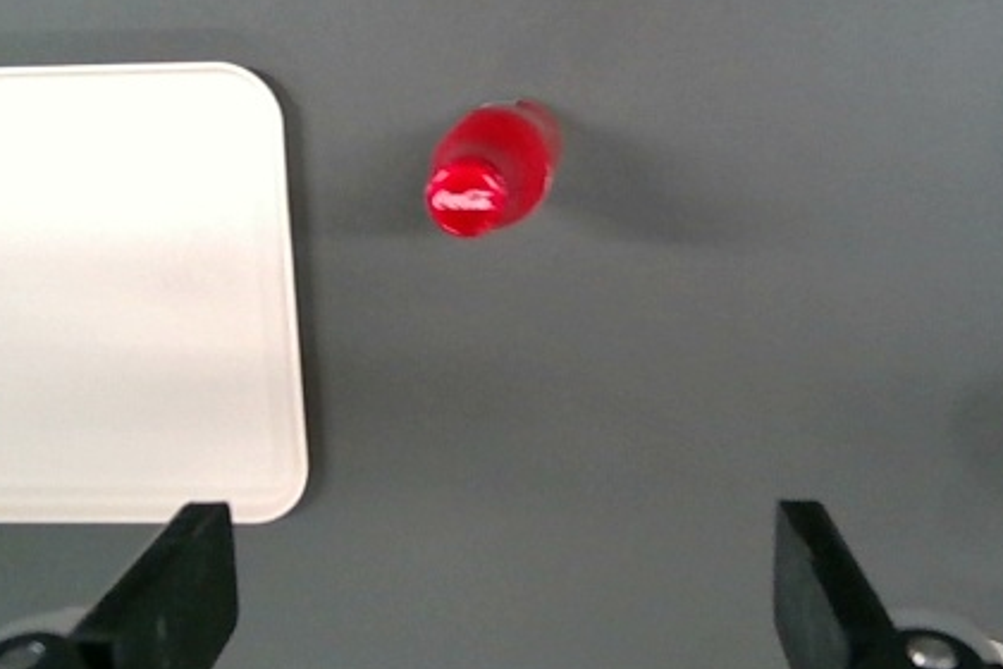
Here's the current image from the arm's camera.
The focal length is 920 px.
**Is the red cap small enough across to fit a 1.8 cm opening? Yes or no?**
no

